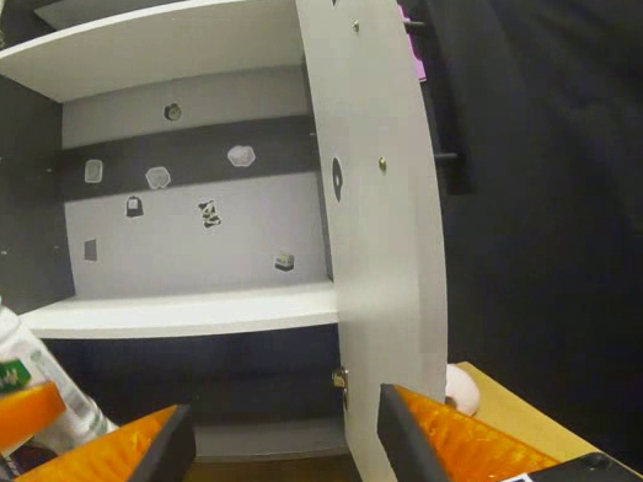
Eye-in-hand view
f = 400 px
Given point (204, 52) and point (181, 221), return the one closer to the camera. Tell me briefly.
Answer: Looking at point (204, 52) and point (181, 221), what sits nearer the lens is point (204, 52).
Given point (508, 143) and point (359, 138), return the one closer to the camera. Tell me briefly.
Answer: Looking at point (508, 143) and point (359, 138), what sits nearer the lens is point (359, 138).
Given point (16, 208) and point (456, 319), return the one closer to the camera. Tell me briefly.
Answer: Looking at point (16, 208) and point (456, 319), what sits nearer the lens is point (16, 208).
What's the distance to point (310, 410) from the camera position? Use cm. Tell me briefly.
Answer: The depth of point (310, 410) is 69.4 centimeters.
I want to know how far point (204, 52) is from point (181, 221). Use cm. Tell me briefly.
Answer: The distance from point (204, 52) to point (181, 221) is 35.3 centimeters.
